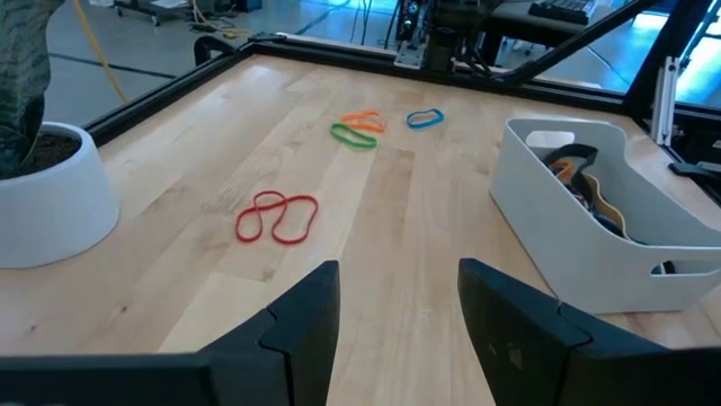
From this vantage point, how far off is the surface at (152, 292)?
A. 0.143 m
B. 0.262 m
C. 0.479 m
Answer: B
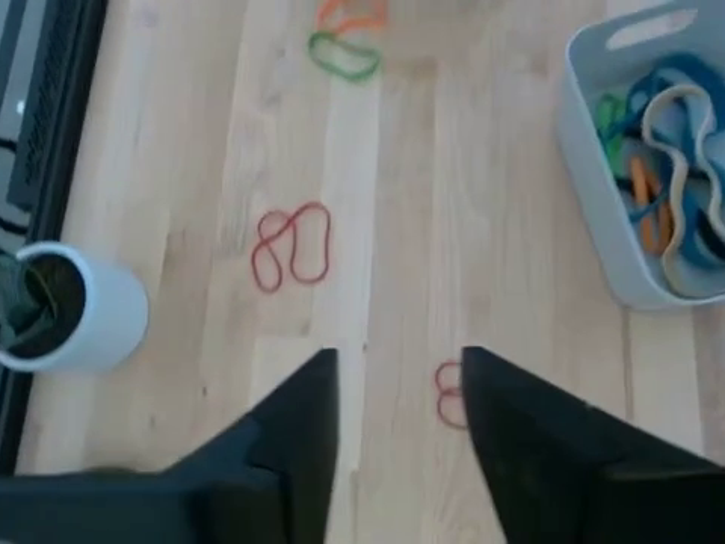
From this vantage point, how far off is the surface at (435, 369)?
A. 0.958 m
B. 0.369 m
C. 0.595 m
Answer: B
